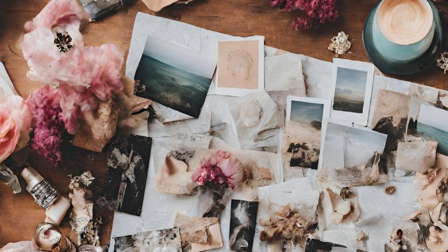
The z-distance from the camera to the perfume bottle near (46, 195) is 1020 millimetres.
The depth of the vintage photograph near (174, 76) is 1034 millimetres.
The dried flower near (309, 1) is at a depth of 1014 millimetres.
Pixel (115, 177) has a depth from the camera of 1033 millimetres.
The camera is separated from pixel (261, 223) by 1035 millimetres.
